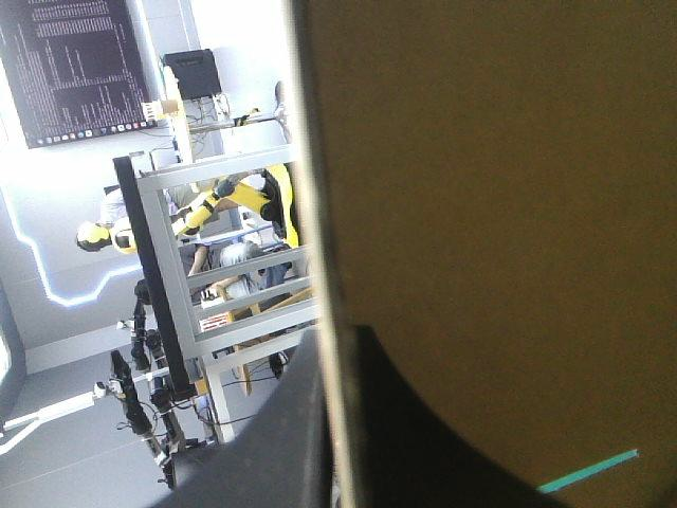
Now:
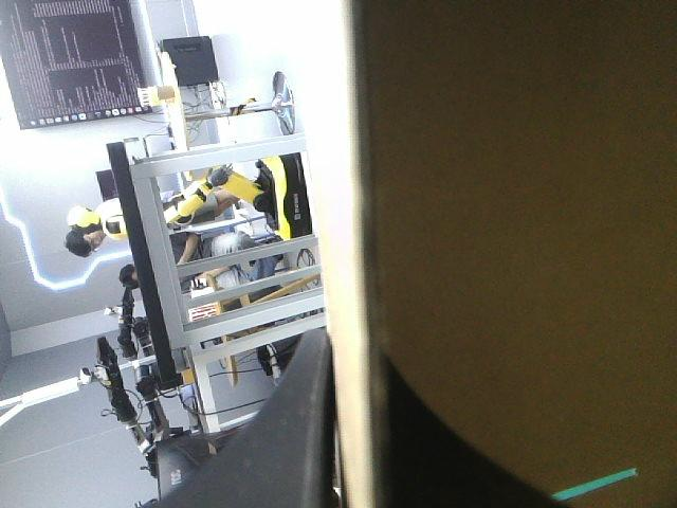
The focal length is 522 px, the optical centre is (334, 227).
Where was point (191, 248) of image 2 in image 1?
[201, 259]
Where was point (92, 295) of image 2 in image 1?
[104, 311]
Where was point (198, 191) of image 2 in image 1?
[205, 202]
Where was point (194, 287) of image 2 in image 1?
[204, 298]
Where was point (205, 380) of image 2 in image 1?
[219, 390]
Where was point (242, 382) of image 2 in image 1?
[256, 391]
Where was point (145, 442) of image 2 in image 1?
[161, 454]
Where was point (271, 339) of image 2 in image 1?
[282, 346]
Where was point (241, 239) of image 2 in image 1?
[250, 249]
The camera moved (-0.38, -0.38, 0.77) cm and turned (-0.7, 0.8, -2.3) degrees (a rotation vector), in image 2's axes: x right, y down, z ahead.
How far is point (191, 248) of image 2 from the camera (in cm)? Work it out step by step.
Match in image 1: (201, 259)
Lens distortion: small
With the camera's turn undone = (201, 259) rotated by (0.7, -0.8, 2.3) degrees = (192, 247)
Parallax in x = 192 - 191 = 1 px, too small to triangulate
Depth by eye ≈ 501.2 cm
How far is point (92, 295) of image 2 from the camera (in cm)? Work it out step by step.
Match in image 1: (104, 311)
Lens distortion: small
With the camera's turn undone = (104, 311) rotated by (0.7, -0.8, 2.3) degrees = (93, 296)
Parallax in x = 93 - 92 = 1 px, too small to triangulate
Depth by eye ≈ 582.0 cm
